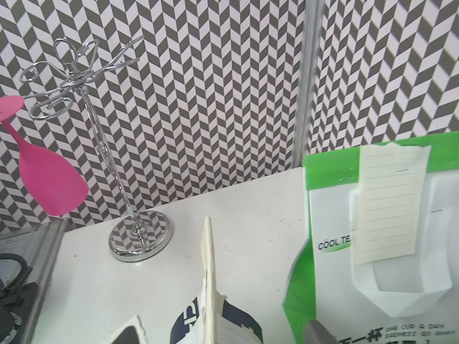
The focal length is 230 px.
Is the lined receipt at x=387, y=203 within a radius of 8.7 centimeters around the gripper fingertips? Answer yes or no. no
